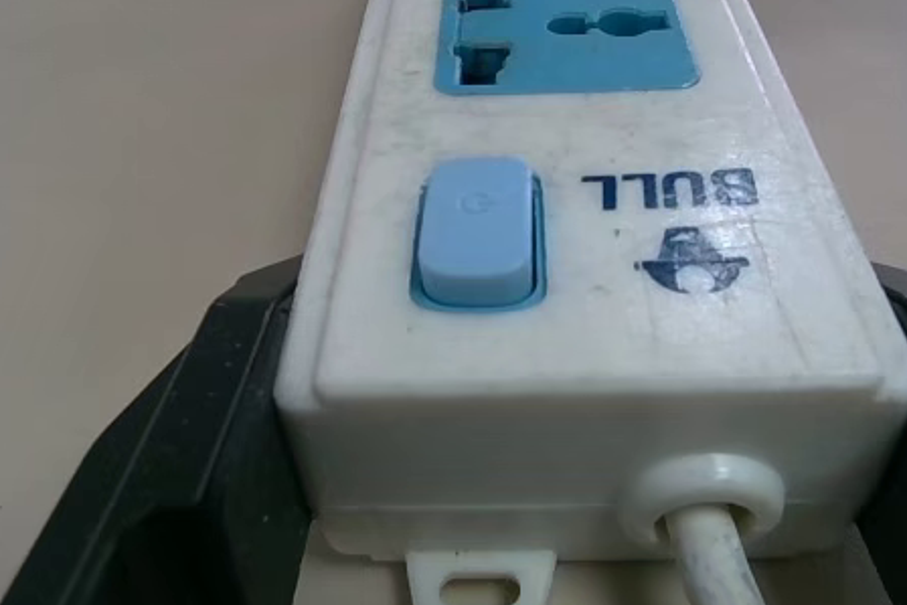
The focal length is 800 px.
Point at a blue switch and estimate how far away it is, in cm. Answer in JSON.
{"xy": [476, 243], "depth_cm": 7.4}
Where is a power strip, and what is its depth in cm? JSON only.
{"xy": [594, 314], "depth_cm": 7.1}
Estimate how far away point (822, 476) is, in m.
0.073
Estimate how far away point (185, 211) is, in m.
0.136
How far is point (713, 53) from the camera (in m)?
0.101
